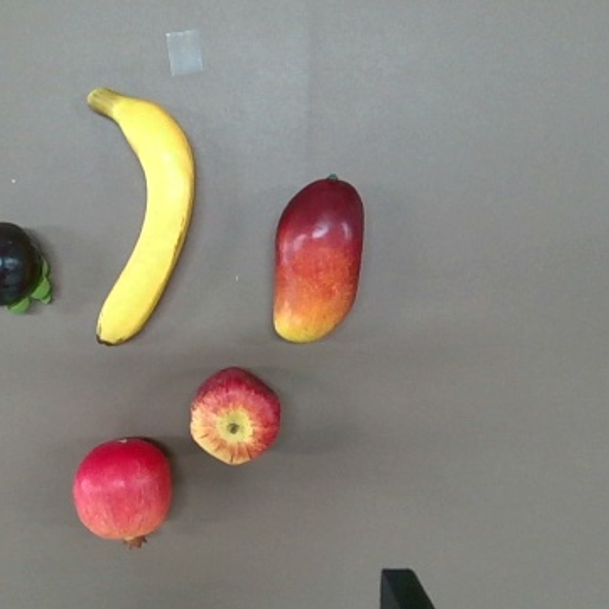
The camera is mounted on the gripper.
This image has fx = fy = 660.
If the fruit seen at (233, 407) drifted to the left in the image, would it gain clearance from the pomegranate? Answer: no
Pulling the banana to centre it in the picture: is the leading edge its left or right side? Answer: right
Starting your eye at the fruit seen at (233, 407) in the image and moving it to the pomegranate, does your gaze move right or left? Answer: left
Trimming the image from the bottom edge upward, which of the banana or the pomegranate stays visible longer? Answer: the banana
